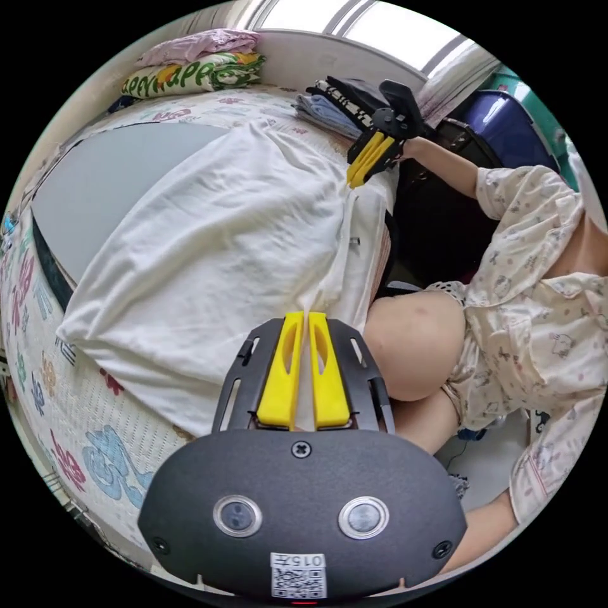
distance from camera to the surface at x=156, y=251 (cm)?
21.9
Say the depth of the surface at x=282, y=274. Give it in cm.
28.4
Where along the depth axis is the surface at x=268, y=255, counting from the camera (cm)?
28.3
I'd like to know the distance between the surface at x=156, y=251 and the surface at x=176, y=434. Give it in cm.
28.8
